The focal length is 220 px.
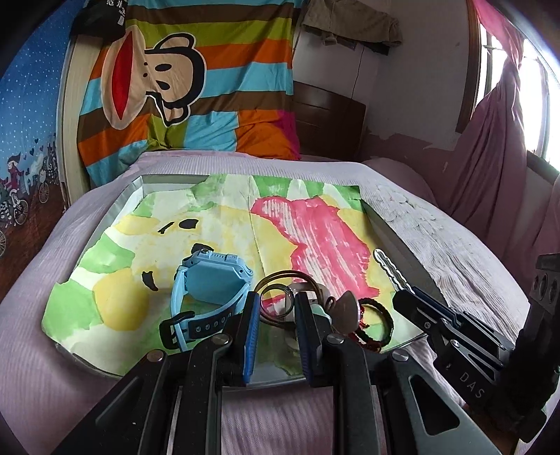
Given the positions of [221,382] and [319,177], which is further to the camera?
[319,177]

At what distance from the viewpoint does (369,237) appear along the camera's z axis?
294 millimetres

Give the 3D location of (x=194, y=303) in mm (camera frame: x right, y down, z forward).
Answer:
(-65, 48, 159)

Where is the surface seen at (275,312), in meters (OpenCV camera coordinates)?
(-0.001, 0.057, 0.174)

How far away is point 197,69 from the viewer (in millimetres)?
914

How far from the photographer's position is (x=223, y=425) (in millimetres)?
94

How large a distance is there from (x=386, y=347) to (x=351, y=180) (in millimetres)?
325

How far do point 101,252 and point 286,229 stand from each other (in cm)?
21.2

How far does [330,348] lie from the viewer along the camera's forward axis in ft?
0.24

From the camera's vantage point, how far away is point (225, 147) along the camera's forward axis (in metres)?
0.98

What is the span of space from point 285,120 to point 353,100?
0.64 metres

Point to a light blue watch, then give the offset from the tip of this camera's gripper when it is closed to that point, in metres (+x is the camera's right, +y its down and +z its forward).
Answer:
[206, 283], offset (-0.051, -0.006, 0.019)

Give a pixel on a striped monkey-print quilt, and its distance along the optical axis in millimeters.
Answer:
[181, 87], 922 millimeters

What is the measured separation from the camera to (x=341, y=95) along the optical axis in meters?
1.29

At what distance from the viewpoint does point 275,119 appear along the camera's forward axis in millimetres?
1144

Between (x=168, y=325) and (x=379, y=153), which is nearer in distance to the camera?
(x=168, y=325)

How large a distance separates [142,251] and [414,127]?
1.50 meters

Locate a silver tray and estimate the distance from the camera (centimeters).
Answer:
[115,207], 18.6 centimeters

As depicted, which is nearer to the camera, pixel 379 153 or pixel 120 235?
pixel 120 235

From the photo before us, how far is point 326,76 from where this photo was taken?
121.3 cm
